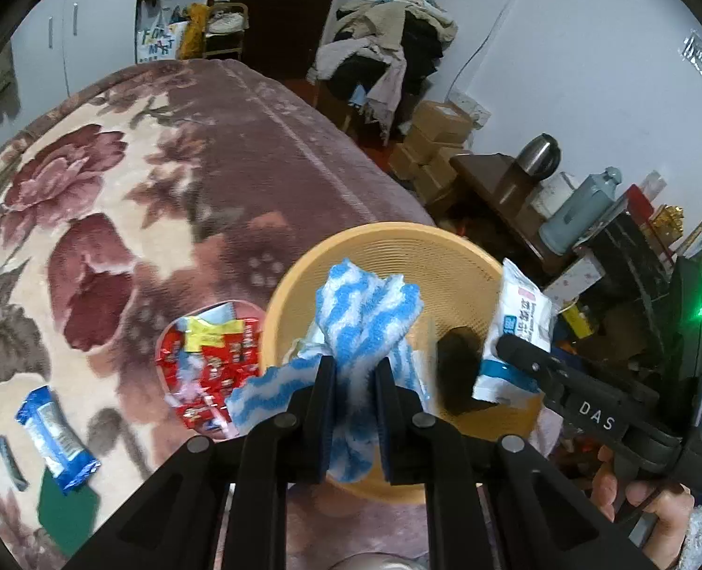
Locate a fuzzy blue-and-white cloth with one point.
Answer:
(360, 308)

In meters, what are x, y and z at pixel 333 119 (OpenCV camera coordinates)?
(-0.109, -0.976, 1.512)

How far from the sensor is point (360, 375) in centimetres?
11.3

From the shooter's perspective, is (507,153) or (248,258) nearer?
(248,258)

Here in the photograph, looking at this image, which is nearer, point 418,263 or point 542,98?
point 418,263

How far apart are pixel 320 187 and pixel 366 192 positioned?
0.258 feet

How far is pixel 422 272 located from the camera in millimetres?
336

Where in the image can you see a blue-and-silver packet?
[54,435]

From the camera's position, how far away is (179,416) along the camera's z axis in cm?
22.4

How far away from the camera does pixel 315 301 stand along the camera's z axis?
0.948 feet

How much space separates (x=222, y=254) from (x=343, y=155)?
1.030ft

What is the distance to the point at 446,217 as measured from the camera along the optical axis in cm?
113.6

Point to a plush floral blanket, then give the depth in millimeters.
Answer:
[124,205], 355 millimeters

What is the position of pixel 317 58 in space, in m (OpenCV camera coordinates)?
(-0.175, -1.139, 1.125)

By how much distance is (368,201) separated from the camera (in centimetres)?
45.6

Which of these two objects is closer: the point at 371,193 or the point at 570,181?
the point at 371,193

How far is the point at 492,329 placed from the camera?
0.619 feet

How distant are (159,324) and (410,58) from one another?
56.24 inches

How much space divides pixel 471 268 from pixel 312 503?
31.3 cm

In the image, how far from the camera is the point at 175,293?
11.89 inches
